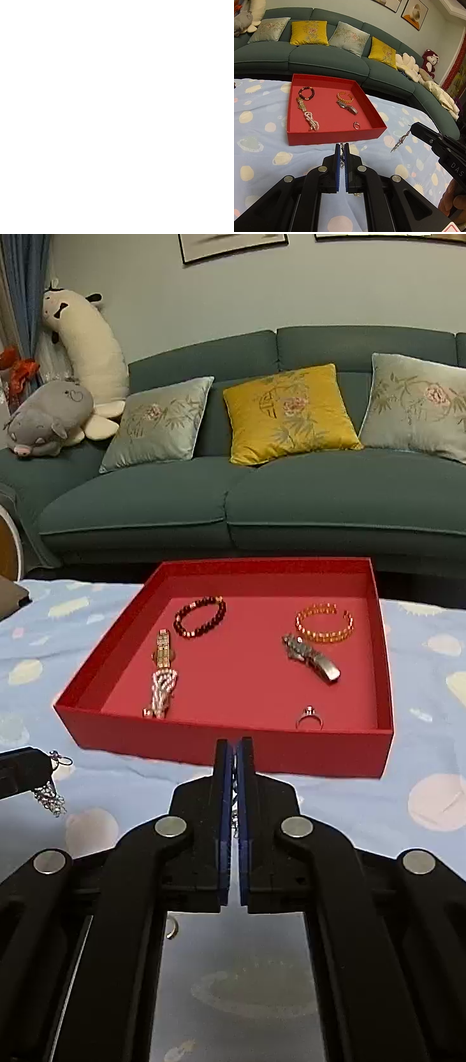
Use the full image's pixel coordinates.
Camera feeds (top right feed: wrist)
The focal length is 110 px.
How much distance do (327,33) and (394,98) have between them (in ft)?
3.822

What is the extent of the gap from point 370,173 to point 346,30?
1.379 m

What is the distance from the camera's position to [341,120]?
31.1cm

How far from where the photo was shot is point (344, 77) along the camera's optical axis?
35.71 inches

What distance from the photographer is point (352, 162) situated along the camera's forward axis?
3.72 inches

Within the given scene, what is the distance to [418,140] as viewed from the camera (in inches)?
15.23

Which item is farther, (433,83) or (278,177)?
(433,83)

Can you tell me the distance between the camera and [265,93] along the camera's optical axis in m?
0.266

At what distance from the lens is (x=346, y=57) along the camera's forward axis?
2.941ft

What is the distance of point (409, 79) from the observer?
4.244 ft

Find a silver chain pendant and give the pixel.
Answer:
[399, 143]

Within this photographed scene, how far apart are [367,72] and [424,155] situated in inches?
32.27

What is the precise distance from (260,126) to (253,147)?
2.26 inches

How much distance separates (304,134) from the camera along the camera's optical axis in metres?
0.187

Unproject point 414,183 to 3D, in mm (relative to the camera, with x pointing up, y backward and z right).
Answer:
(-190, -232, 189)

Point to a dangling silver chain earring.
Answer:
(342,161)

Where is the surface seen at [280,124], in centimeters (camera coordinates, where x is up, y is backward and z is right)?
(-2.0, -22.3, -16.5)

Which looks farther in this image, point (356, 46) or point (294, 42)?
point (356, 46)

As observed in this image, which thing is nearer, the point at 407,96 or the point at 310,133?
the point at 310,133
